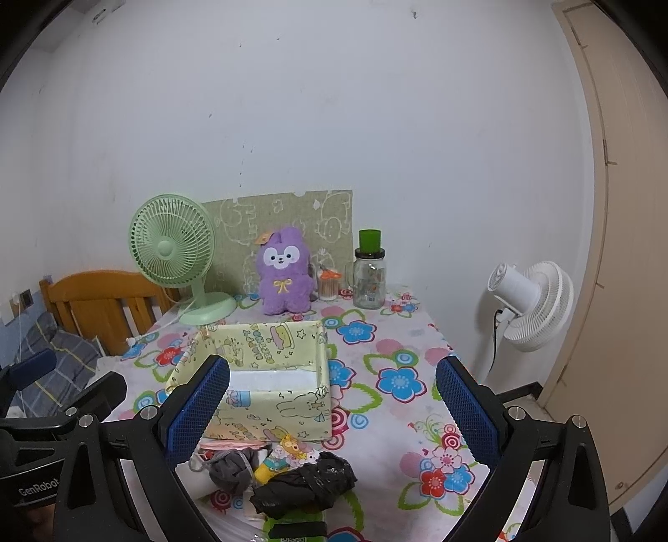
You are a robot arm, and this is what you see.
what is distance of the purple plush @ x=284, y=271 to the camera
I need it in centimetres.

Somewhere near 60.3 centimetres.

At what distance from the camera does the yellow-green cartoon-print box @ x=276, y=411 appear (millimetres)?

Its depth is about 248 millimetres.

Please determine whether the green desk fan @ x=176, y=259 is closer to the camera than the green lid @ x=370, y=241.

Yes

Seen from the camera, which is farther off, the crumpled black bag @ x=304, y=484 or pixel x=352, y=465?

I think pixel x=352, y=465.

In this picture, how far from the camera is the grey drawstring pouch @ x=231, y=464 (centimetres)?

Its depth is about 20.0 centimetres.

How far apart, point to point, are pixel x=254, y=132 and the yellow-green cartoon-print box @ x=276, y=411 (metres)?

The distance is about 0.651 metres.

